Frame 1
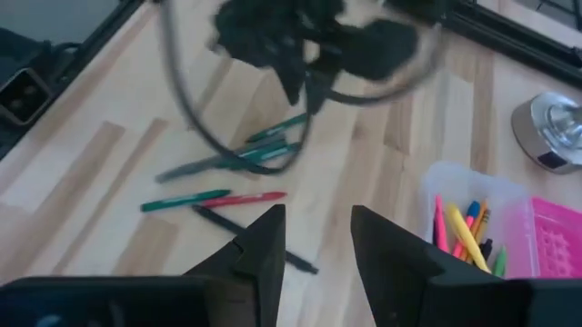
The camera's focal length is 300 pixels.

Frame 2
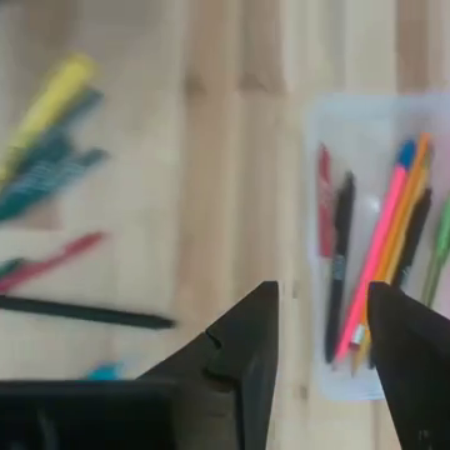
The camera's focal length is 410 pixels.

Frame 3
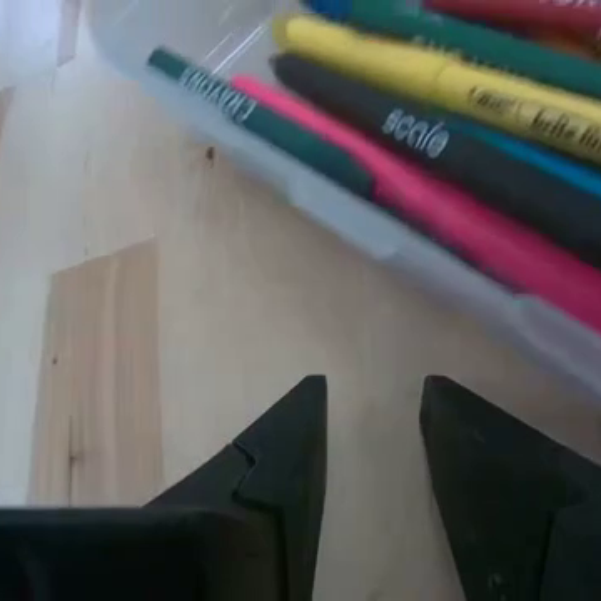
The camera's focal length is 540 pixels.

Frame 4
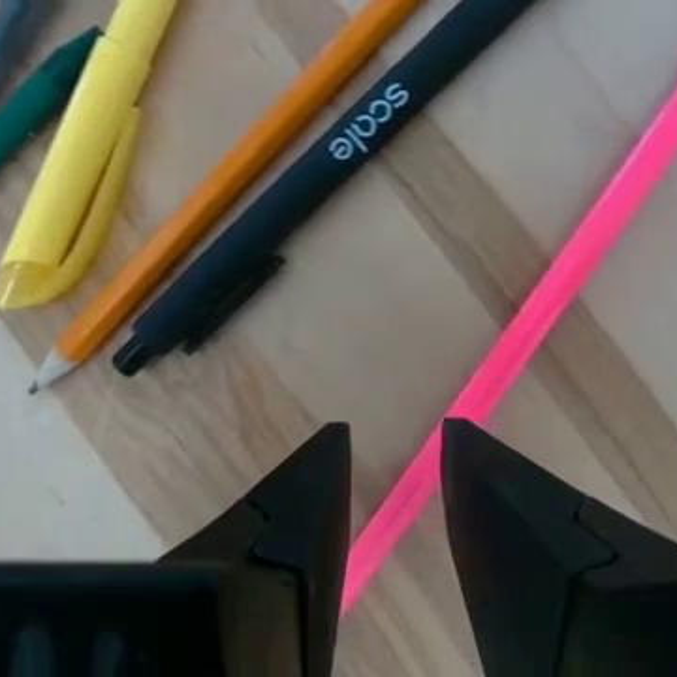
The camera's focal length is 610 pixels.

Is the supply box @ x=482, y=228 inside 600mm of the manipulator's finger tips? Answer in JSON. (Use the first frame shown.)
{"result": true}
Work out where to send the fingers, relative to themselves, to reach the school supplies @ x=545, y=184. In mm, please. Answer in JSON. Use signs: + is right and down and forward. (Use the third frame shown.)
{"right_mm": 24, "down_mm": -43, "forward_mm": -9}
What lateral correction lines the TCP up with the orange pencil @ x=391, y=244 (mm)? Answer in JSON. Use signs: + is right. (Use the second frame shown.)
{"right_mm": 69}
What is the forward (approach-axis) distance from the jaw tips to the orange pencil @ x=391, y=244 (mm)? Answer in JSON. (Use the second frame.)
{"result_mm": 188}
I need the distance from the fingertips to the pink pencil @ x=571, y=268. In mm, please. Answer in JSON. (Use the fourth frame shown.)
{"result_mm": 49}
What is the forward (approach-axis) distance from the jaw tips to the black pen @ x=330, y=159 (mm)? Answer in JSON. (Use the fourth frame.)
{"result_mm": 29}
